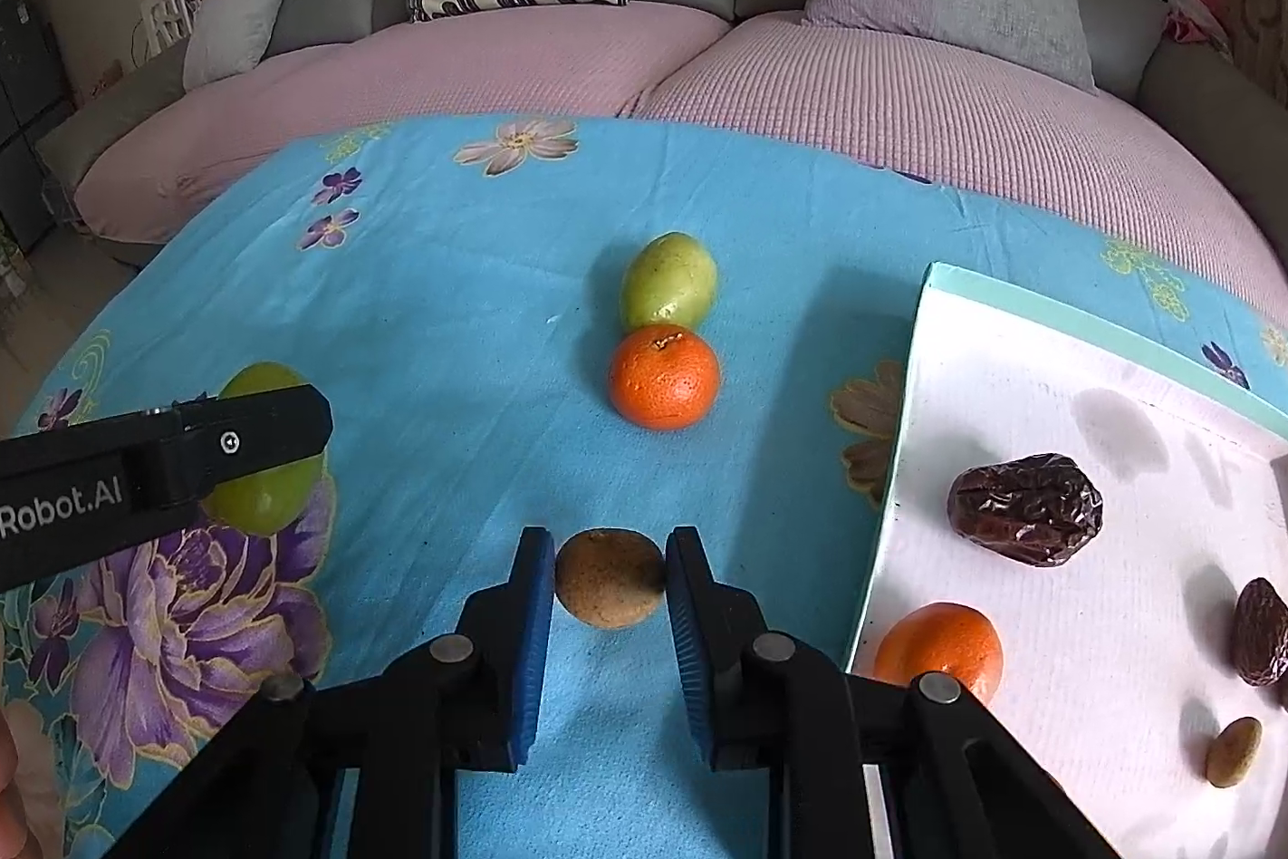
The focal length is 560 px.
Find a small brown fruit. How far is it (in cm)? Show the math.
Location: (608, 573)
Opposite edges: (610, 528), (610, 629)
Size in the image = 629 - 528 = 101 px
Actual size ≈ 2.3 cm
Distance = focal length * actual size / size in the image = 560 * 2.3 / 101 = 12.8 cm
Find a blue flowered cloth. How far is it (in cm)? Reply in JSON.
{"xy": [432, 266], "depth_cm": 27.1}
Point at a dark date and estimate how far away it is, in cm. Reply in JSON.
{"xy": [1036, 507], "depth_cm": 12.6}
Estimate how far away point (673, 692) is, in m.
0.14
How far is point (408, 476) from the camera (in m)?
0.19
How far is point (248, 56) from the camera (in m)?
0.93
